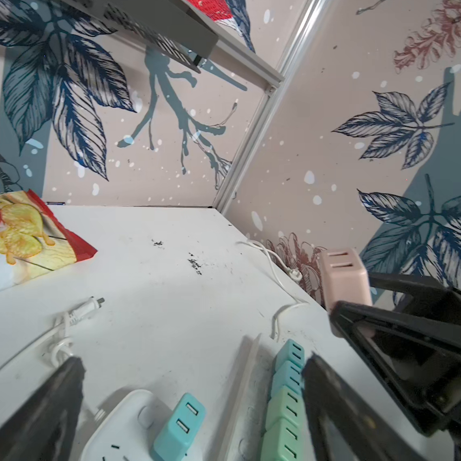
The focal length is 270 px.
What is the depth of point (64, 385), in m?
0.081
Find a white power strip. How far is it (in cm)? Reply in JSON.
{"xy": [121, 439], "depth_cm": 25.3}
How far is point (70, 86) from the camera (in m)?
0.505
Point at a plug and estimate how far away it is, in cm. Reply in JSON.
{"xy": [173, 443], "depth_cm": 23.3}
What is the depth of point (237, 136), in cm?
85.9
